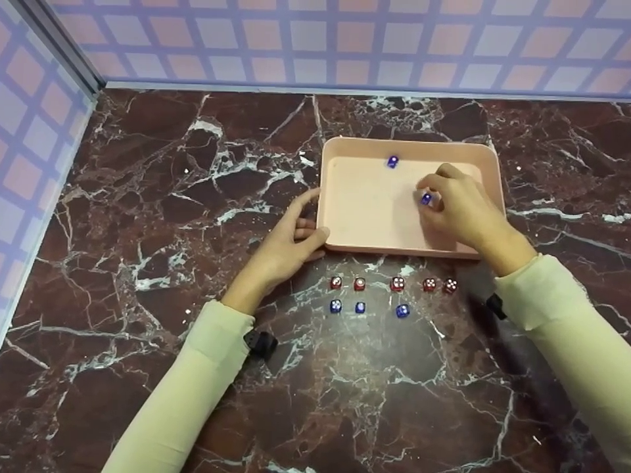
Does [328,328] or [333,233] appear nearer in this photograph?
[328,328]

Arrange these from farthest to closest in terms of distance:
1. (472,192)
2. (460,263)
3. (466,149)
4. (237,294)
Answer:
(466,149) > (460,263) > (472,192) > (237,294)

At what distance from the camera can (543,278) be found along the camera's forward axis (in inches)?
14.32

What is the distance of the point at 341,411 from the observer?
1.419 feet

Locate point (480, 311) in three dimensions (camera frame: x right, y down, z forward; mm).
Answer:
(232, 106, 479)

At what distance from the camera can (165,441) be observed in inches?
13.23

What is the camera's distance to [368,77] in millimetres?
651

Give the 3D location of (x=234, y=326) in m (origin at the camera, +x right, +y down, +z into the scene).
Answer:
(-0.089, 0.098, 0.376)

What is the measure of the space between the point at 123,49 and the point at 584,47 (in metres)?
0.796

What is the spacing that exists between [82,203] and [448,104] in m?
0.646

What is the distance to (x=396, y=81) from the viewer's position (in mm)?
651

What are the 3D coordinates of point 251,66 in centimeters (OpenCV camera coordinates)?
(-11.9, -31.4, 64.4)

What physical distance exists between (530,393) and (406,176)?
13.79 inches

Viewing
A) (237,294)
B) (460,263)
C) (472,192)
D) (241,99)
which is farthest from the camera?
(241,99)

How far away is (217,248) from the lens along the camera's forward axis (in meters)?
0.527

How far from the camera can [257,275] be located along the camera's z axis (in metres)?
0.400

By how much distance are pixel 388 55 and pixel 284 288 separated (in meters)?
0.445

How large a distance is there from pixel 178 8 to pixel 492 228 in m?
0.575

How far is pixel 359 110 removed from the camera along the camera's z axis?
2.056ft

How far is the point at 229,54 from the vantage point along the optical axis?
624 mm

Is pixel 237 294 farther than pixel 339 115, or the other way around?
pixel 339 115

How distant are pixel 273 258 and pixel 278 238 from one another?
3.1 cm
